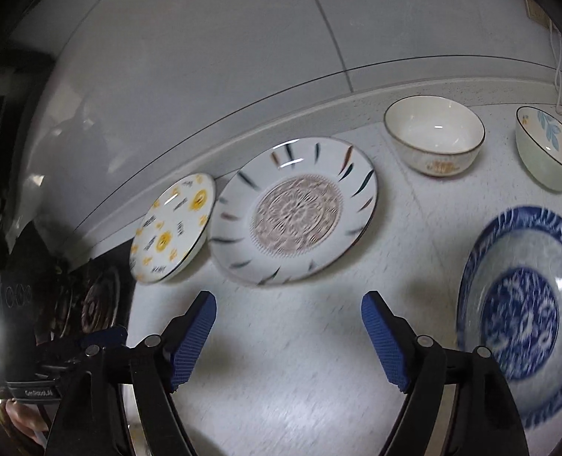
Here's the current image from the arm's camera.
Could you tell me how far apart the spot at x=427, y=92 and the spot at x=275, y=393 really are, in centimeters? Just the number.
45.8
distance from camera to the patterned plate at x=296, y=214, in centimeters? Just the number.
28.3
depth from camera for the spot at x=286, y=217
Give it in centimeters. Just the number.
28.8
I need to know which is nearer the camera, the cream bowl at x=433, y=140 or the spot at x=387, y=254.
spot at x=387, y=254
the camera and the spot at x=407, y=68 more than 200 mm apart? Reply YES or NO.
YES
